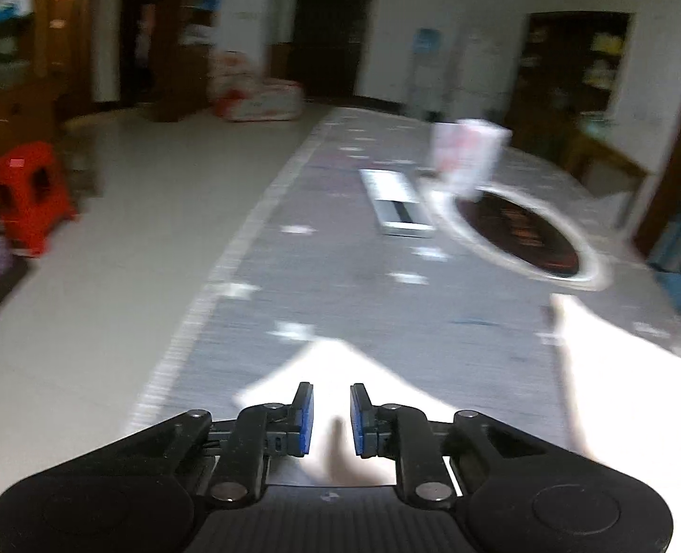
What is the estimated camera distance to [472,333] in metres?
0.275

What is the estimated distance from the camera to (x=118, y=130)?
9.328 ft

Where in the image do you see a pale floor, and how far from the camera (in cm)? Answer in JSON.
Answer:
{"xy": [108, 238], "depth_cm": 138.6}

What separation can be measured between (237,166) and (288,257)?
209.0cm

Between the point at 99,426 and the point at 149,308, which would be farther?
the point at 149,308

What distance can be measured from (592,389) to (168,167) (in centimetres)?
248.1

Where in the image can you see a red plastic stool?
(30, 194)

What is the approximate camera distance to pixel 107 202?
166.1 centimetres

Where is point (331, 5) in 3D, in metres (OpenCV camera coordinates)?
(-0.093, -3.562, 3.564)

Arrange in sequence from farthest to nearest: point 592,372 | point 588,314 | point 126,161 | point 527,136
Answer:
point 527,136 > point 126,161 > point 588,314 > point 592,372

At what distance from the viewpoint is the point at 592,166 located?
7.839 feet

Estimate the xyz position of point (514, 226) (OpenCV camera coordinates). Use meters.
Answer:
(0.261, -0.079, 0.478)

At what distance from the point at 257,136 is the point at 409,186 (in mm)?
2621

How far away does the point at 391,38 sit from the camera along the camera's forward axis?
3817mm

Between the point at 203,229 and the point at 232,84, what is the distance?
2.684 meters

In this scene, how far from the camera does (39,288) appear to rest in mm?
1062

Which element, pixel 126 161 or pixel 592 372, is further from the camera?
pixel 126 161

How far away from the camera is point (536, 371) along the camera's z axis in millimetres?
250

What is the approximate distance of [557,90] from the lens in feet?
10.067
